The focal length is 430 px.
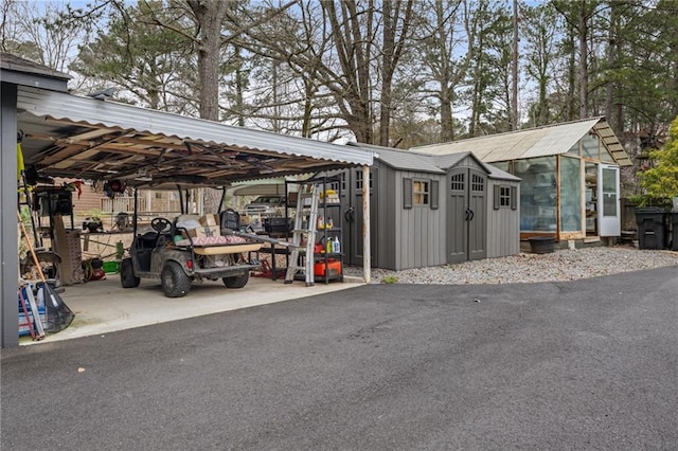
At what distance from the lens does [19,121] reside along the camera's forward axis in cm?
426

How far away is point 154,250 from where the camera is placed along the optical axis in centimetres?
637

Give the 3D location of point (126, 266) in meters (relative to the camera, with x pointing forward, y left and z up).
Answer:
(6.83, 3.36, -0.64)

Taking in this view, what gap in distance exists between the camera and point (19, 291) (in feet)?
12.7

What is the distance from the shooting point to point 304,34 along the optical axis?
1232cm

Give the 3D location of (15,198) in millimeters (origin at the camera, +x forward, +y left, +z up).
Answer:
(3688, 2761, 230)

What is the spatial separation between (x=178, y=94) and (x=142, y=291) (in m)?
7.09

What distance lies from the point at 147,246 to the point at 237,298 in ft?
6.75

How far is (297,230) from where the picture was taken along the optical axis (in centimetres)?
687

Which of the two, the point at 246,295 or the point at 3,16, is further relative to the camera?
the point at 3,16

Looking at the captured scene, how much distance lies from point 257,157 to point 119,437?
497 centimetres

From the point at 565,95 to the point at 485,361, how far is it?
69.5 ft

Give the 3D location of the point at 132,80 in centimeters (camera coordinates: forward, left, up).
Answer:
(1202, 573, 402)

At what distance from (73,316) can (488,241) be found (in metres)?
8.11

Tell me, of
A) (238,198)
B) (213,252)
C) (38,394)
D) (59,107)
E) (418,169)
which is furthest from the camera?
(238,198)

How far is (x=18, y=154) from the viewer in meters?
4.28

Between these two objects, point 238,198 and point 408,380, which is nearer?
point 408,380

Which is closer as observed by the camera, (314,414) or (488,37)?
(314,414)

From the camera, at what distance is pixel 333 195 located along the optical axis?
7121mm

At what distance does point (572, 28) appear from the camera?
18.1 meters

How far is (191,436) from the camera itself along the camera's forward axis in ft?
7.03

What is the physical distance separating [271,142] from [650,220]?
10.8 m

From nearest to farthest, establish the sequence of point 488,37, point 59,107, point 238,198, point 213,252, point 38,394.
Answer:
point 38,394 → point 59,107 → point 213,252 → point 488,37 → point 238,198
